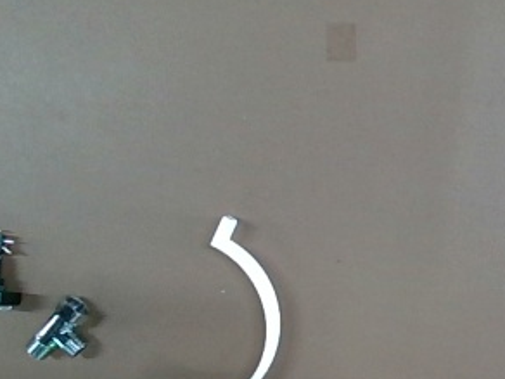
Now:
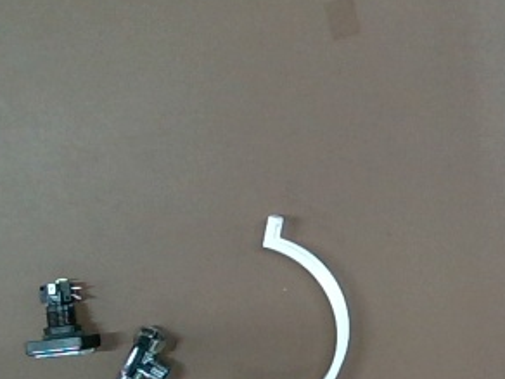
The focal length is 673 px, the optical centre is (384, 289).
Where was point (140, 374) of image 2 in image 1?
[55, 343]
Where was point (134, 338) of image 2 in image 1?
[56, 305]
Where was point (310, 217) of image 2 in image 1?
[264, 226]
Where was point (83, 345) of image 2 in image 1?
[2, 301]
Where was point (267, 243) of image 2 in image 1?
[215, 242]
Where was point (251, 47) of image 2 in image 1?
[244, 46]
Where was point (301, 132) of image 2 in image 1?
[275, 141]
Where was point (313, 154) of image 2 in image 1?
[282, 166]
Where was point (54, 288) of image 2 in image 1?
out of view
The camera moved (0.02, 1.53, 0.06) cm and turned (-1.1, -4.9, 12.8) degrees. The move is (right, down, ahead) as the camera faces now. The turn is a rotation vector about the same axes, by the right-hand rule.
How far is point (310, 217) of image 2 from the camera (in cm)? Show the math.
Match in image 1: (264, 226)
Lens distortion: small
With the camera's turn undone = (264, 226) rotated by (1.1, 4.9, -12.8) degrees = (310, 235)
Parallax in y = 235 - 217 = 18 px
Pixels from centre = 235 - 289 = -54 px
Depth = (focal length * move down - pixels from centre * move ahead) / parallax = (673 * 1.53 - (-54) * 0.06) / 18 = (1029.69 - (-3.24)) / 18 = 1032.93 / 18 = 57.4 cm
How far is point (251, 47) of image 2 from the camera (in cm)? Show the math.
Match in image 1: (244, 46)
Lens distortion: small
With the camera's turn undone = (244, 46) rotated by (1.1, 4.9, -12.8) degrees = (251, 66)
Parallax in y = 66 - 47 = 19 px
Pixels from centre = 66 - 289 = -223 px
Depth = (focal length * move down - pixels from centre * move ahead) / parallax = (673 * 1.53 - (-223) * 0.06) / 19 = (1029.69 - (-13.38)) / 19 = 1043.07 / 19 = 54.9 cm
